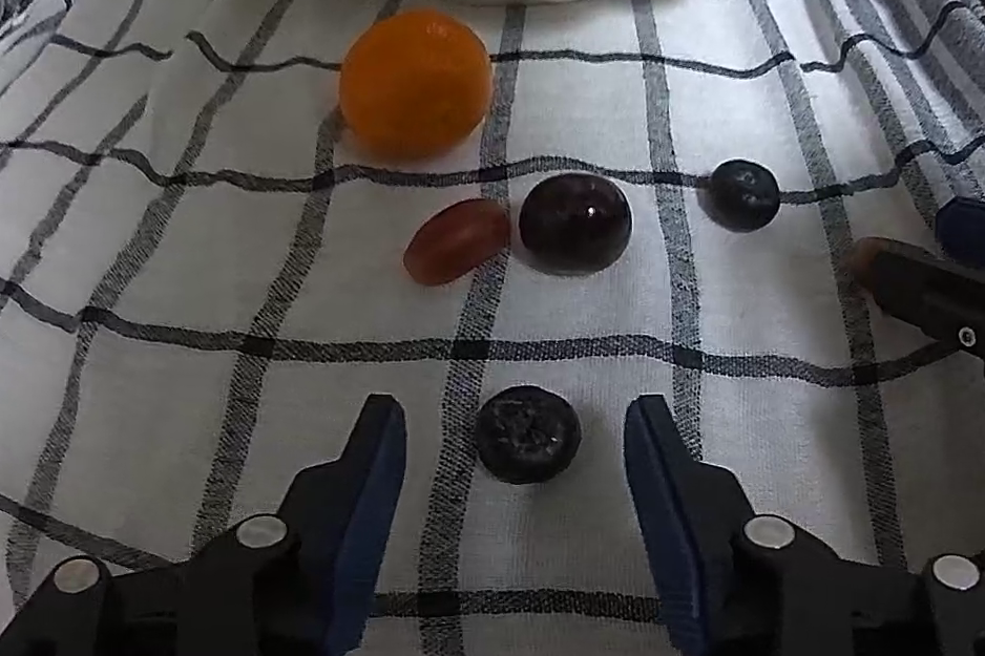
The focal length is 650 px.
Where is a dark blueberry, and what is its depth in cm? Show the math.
Position in the image: (526, 435)
Edges: (474, 435), (581, 435)
Span in the image = 581 − 474 = 107 px
Physical span ≈ 2.3 cm
Distance from the camera = focal length × physical span / span in the image = 650 × 2.3 / 107 = 14.0 cm
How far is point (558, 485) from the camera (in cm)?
13.5
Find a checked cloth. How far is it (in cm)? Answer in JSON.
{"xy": [99, 287], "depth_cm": 16.2}
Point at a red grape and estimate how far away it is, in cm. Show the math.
Position in the image: (455, 242)
Edges: (406, 272), (506, 210)
Span in the image = √((506 − 406)² + (272 − 210)²) = 118 px
Physical span ≈ 3.0 cm
Distance from the camera = focal length × physical span / span in the image = 650 × 3.0 / 118 = 16.5 cm
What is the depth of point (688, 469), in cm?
9.3
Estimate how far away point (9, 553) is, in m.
0.110
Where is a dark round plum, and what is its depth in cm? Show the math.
Position in the image: (575, 226)
Edges: (516, 216), (631, 232)
Span in the image = √((631 − 516)² + (232 − 216)²) = 116 px
Physical span ≈ 2.9 cm
Distance from the camera = focal length × physical span / span in the image = 650 × 2.9 / 116 = 16.2 cm
